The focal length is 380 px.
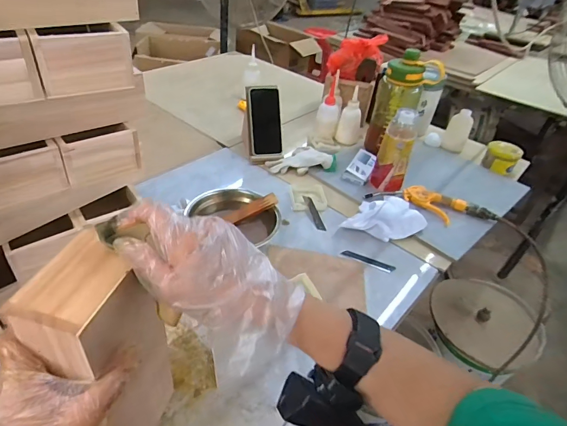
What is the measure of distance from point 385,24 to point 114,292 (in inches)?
87.14

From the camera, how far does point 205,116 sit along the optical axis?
120.3 cm

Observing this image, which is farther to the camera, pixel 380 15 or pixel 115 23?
pixel 380 15

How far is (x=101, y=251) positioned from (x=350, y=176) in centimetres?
71.2

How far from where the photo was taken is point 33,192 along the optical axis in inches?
18.13

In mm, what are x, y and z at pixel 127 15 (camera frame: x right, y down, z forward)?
(-198, -250, 463)

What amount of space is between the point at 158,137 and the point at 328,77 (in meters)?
0.538

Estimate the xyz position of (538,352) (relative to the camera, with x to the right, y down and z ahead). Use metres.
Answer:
(0.724, 0.397, 1.122)

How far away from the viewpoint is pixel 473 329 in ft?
4.003

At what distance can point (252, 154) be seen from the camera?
3.180 feet

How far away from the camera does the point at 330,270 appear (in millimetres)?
687

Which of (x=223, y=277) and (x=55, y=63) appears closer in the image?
(x=223, y=277)

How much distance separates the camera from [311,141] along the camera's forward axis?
3.363 ft

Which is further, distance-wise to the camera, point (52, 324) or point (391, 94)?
point (391, 94)

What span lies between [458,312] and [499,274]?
802 mm

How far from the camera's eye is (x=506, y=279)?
1890 mm

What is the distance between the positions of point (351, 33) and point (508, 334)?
5.569 ft

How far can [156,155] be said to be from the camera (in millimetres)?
910

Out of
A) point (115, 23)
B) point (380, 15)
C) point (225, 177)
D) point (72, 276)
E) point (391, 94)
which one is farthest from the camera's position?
point (380, 15)

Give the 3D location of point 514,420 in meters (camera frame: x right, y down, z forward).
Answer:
(0.154, 0.139, 0.264)

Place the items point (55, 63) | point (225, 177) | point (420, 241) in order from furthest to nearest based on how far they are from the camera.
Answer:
point (225, 177), point (420, 241), point (55, 63)

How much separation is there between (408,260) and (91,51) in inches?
25.01

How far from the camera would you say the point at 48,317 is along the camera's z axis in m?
0.247
